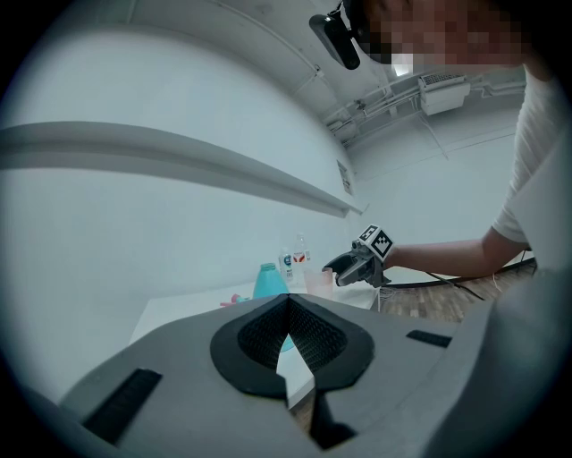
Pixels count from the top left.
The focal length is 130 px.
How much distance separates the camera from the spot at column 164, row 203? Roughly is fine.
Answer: Approximately 51 cm
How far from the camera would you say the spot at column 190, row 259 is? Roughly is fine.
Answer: Approximately 56 cm
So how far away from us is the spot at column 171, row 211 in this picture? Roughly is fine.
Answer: Approximately 53 cm
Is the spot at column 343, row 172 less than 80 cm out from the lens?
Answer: No
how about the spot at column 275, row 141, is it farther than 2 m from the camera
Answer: No
